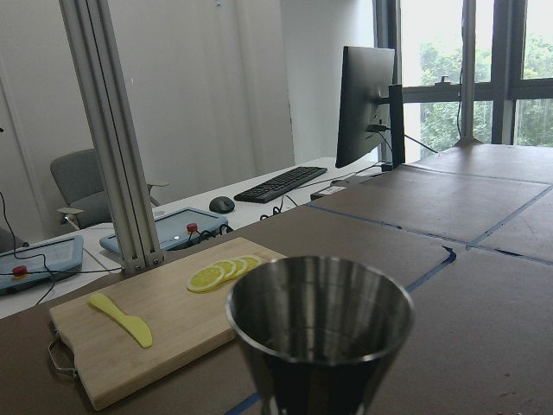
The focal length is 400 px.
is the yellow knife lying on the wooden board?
Yes, the yellow knife is lying on the wooden board.
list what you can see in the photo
There's a metal cup, a wooden cutting board, lemon slices, a yellow plastic knife, a keyboard, a mouse, a monitor, two blue-framed devices, a metal post, a chair and windows.
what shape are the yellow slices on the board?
Round, flat discs
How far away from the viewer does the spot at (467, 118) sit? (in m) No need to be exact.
Approximately 1.4 m.
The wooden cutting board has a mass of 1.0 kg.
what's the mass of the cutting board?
1.0 kg
